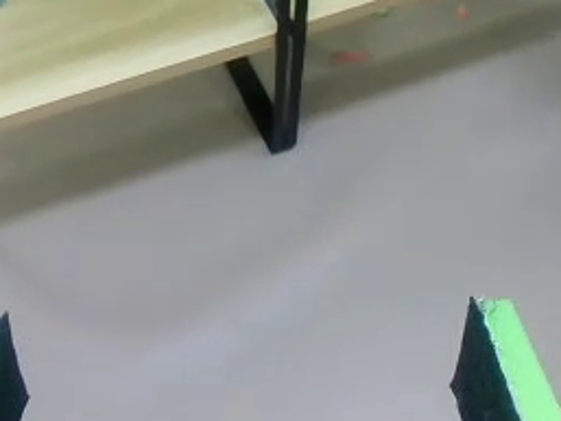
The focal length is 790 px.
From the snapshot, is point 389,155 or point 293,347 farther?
point 389,155

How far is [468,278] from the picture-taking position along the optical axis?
0.657m

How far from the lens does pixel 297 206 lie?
26.92 inches

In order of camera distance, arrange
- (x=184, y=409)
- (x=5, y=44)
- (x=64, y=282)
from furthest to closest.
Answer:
1. (x=64, y=282)
2. (x=184, y=409)
3. (x=5, y=44)

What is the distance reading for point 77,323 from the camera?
0.623 metres

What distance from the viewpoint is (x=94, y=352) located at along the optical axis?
0.613 metres

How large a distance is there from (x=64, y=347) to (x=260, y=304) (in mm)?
162

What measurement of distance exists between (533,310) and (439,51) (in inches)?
11.02

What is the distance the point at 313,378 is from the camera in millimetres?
613

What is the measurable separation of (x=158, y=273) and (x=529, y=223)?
1.068 ft

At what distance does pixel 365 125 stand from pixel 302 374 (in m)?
0.243

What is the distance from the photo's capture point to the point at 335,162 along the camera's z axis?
0.706 metres

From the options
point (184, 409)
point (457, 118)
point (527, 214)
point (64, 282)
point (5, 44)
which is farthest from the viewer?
point (457, 118)

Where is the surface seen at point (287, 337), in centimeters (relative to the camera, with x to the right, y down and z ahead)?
(0.6, 10.1, 62.7)

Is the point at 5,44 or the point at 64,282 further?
the point at 64,282

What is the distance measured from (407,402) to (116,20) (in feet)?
1.205

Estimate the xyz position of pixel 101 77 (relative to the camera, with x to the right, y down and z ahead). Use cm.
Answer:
(-12.5, -9.2, 54.0)

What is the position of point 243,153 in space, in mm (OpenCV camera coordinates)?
(-33, -50, 705)

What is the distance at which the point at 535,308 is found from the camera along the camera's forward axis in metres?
0.646

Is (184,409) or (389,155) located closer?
(184,409)

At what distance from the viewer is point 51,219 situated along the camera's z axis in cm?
66.5

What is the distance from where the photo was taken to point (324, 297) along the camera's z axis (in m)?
0.644

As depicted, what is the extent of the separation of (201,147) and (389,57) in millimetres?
209
